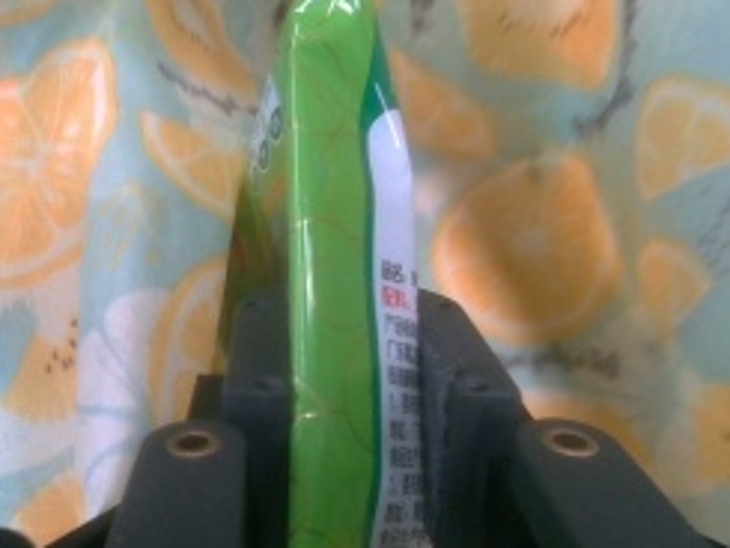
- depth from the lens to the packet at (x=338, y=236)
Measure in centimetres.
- 8.1 centimetres.
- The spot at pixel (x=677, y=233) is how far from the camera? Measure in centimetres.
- 14.3 centimetres.
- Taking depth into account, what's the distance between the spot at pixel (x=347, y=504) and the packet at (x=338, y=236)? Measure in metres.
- 0.032 metres.
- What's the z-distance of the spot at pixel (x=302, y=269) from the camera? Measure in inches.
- 3.1 inches.
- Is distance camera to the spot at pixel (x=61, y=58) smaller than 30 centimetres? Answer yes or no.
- Yes.
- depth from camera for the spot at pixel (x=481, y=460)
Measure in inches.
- 3.0 inches.
